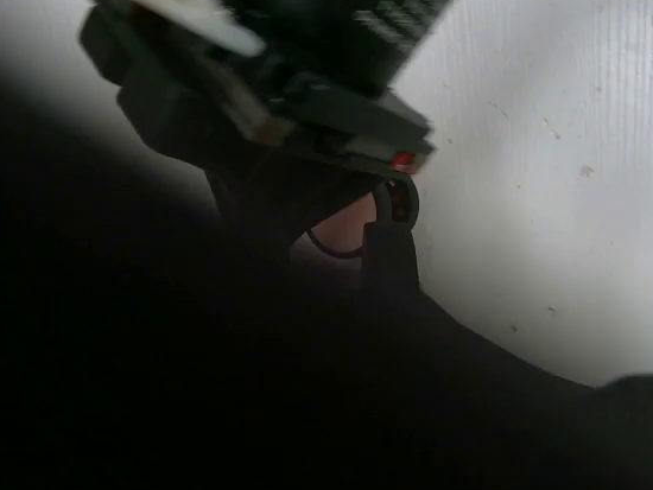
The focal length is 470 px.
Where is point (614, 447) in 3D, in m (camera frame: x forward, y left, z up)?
(0.030, -0.019, -0.013)

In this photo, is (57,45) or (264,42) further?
(57,45)

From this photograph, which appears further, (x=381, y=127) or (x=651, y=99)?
(x=651, y=99)

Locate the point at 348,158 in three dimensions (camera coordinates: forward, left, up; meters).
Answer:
(0.136, -0.006, 0.025)

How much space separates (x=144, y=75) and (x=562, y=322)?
28.3 cm

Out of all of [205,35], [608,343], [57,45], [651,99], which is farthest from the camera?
[57,45]

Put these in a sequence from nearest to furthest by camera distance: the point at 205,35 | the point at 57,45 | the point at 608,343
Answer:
the point at 205,35 → the point at 608,343 → the point at 57,45

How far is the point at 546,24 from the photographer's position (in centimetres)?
26.0

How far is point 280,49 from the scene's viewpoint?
98 mm

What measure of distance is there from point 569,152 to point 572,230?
4.8cm

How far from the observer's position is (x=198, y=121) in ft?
0.355

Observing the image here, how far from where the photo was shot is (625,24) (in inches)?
9.90

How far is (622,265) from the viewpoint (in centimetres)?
27.8

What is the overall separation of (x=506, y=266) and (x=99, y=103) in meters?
0.299

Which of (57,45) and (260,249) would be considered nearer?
(260,249)

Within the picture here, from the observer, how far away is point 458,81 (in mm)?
276

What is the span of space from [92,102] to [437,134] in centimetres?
24.0

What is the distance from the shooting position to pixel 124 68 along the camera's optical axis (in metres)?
0.113

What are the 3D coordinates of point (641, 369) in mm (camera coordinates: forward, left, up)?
(289, -203, -80)

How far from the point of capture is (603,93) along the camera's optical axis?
0.261 metres

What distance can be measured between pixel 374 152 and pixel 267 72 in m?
0.055

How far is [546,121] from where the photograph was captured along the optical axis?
270 mm

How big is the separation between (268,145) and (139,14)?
0.041 meters
